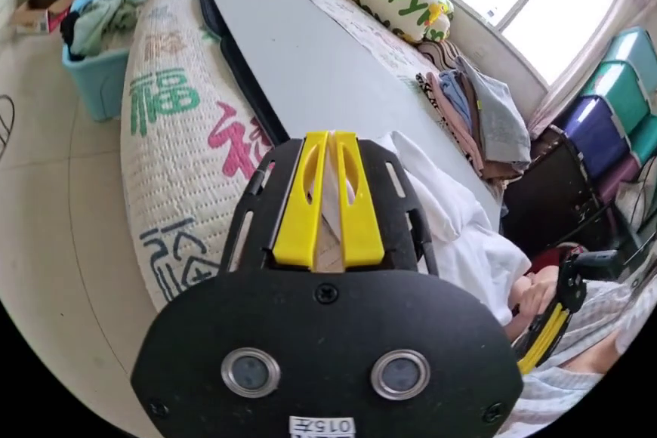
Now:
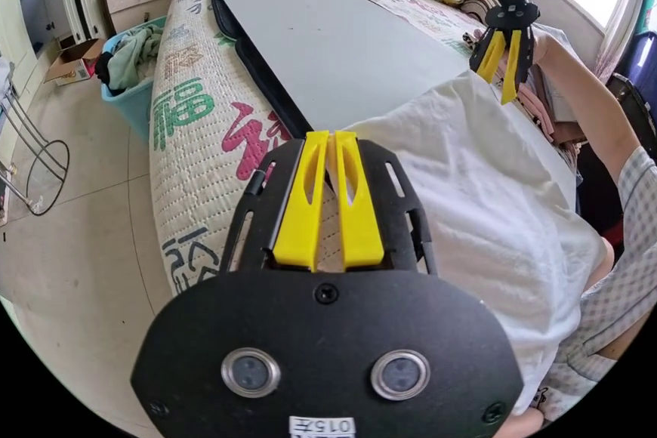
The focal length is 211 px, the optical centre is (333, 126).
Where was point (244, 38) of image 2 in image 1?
[229, 38]
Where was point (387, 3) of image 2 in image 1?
[354, 31]
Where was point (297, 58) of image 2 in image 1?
[278, 71]
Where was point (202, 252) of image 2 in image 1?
[189, 242]
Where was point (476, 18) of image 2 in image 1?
[430, 60]
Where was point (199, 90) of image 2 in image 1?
[184, 81]
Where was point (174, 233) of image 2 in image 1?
[156, 223]
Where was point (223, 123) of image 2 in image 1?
[208, 120]
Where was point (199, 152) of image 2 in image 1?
[185, 144]
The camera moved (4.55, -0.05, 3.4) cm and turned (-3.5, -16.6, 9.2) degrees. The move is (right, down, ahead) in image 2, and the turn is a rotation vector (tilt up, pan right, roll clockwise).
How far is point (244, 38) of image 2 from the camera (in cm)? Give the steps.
In image 1: (229, 38)
Lens distortion: too large to triangulate
Estimated depth ≈ 32.1 cm
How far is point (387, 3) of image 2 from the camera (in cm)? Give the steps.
In image 1: (354, 31)
Lens distortion: too large to triangulate
Estimated depth ≈ 69.4 cm
